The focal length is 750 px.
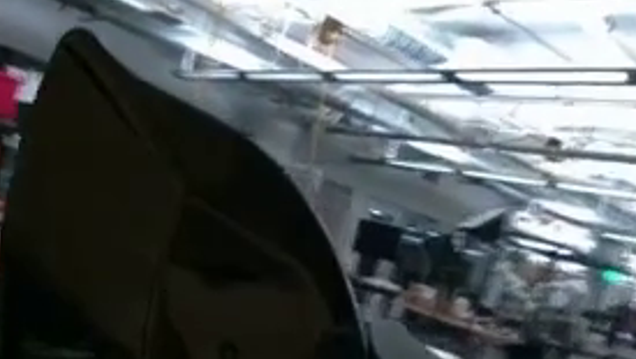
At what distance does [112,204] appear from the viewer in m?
0.136

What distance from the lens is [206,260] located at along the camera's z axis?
0.129 metres

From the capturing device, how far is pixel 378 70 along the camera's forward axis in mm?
5207

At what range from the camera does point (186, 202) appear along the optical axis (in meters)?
0.128

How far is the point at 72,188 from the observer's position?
0.452 ft

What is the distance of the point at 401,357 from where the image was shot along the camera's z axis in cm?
9.0

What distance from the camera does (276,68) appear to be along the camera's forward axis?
5180mm

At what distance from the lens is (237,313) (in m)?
0.128

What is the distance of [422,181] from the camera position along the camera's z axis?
5.461m
